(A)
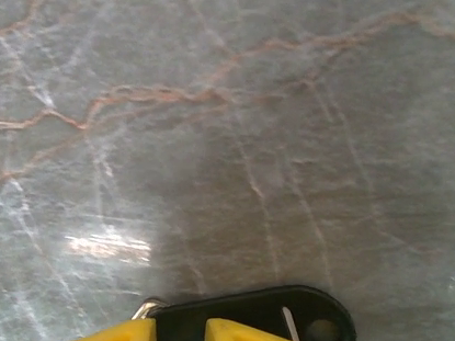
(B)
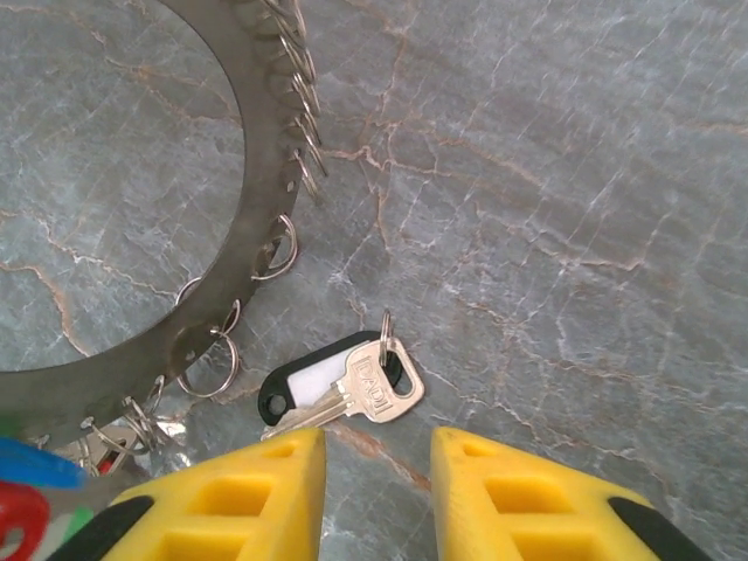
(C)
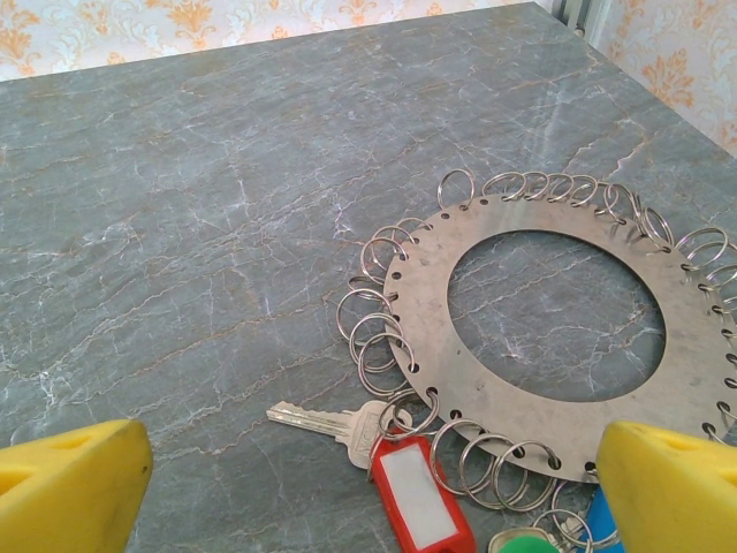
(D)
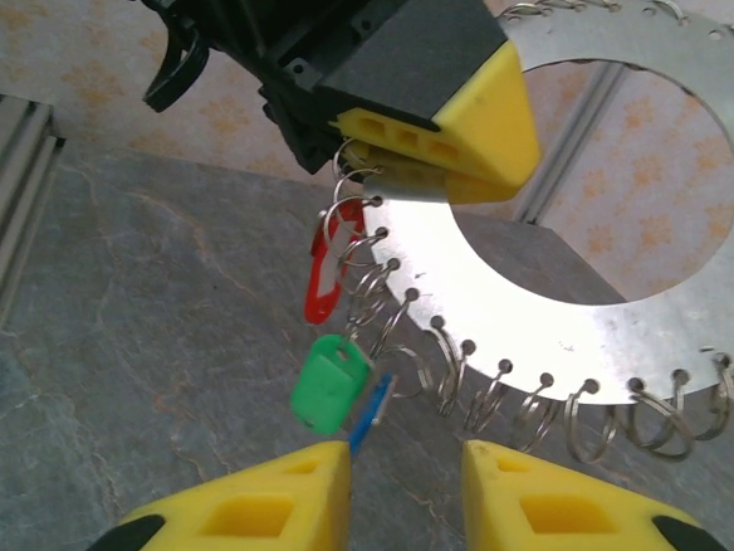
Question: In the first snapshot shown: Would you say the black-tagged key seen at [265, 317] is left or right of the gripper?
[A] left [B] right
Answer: B

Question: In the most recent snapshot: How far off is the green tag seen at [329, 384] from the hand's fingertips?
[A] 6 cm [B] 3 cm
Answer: A

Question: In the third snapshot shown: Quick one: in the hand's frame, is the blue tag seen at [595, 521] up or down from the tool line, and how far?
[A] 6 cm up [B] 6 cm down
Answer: B

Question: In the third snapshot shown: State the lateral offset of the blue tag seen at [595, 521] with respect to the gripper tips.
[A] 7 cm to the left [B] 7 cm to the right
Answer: B

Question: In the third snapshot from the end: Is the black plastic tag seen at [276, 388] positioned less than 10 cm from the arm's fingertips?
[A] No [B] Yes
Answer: B

